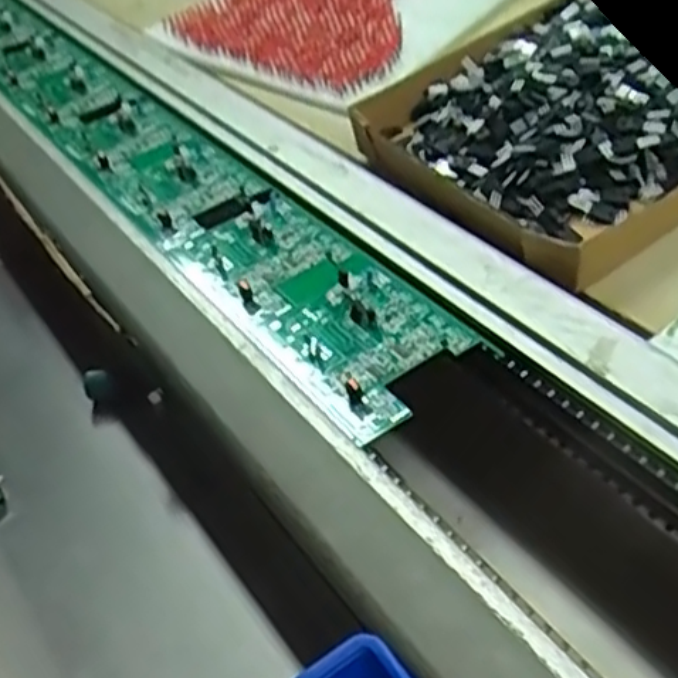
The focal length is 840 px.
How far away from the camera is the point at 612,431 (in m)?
0.396

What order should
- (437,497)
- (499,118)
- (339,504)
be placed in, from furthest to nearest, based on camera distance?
1. (499,118)
2. (437,497)
3. (339,504)

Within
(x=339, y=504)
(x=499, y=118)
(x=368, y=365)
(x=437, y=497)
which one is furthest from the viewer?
(x=499, y=118)

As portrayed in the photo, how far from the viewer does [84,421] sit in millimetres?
536

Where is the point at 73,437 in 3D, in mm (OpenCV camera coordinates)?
(-167, 62, 533)

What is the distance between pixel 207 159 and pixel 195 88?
0.114 meters

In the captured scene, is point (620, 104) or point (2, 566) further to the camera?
point (620, 104)

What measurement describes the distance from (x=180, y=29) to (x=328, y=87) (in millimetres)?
218

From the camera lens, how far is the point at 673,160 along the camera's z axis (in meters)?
0.510

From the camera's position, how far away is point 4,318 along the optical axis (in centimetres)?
65.3

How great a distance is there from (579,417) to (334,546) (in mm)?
139

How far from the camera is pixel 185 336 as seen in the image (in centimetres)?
48.4

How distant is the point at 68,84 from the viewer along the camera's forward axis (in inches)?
30.83

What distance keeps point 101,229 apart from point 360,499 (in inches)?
11.97

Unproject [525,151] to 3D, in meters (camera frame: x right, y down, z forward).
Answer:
(0.119, -0.120, 0.537)

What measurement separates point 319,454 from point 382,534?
54mm

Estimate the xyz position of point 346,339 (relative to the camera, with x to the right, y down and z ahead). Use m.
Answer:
(0.004, 0.000, 0.467)

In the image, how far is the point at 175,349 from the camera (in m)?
0.474

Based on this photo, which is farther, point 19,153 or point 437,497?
point 19,153

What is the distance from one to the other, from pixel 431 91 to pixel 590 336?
0.276m

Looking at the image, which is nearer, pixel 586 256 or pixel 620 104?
pixel 586 256

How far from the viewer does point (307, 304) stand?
0.494 metres

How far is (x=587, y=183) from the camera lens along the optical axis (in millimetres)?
514
